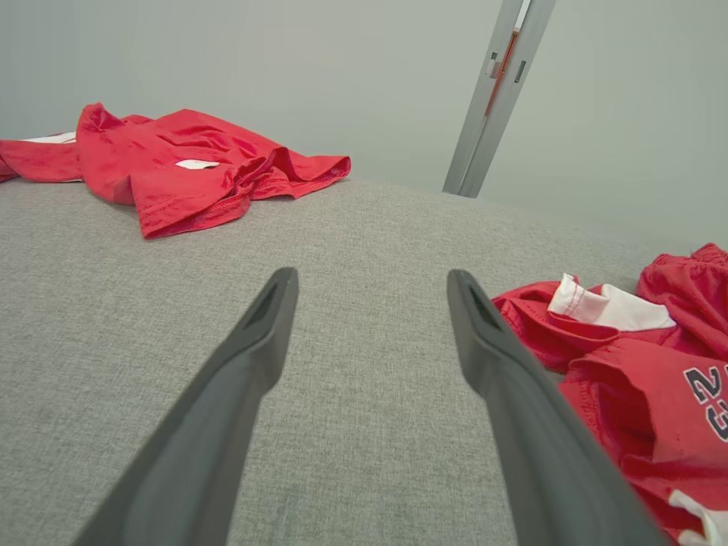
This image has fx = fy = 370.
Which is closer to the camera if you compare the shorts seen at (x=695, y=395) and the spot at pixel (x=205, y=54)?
shorts seen at (x=695, y=395)
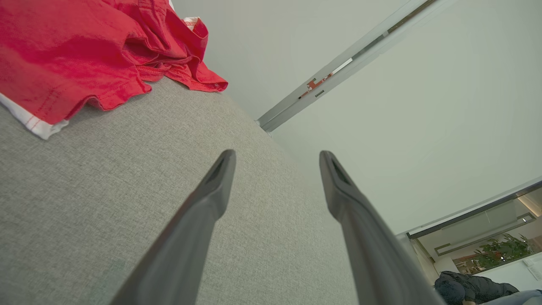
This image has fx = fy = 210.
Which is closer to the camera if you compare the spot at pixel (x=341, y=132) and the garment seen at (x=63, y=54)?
garment seen at (x=63, y=54)
